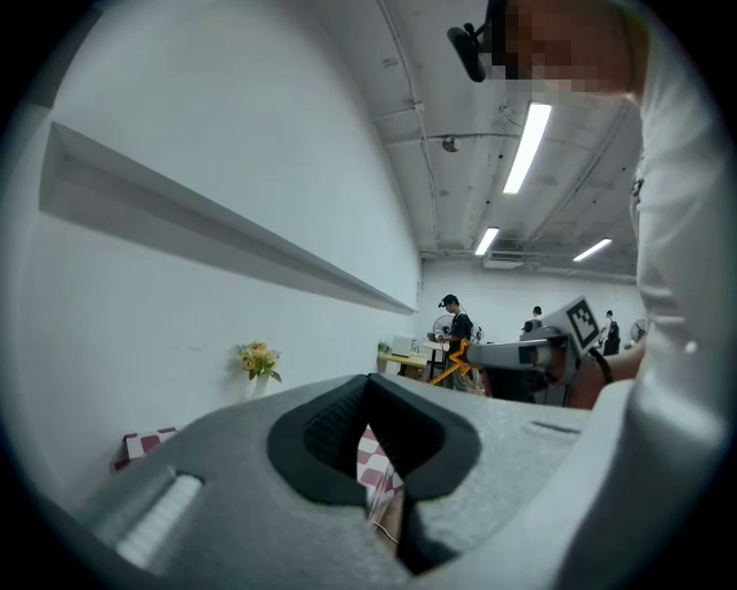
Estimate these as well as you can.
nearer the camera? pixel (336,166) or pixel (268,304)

Pixel (268,304)

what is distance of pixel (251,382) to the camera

0.63 metres

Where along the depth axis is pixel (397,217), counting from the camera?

2.20 metres

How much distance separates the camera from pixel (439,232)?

3.79 metres

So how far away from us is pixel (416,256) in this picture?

3.93 metres

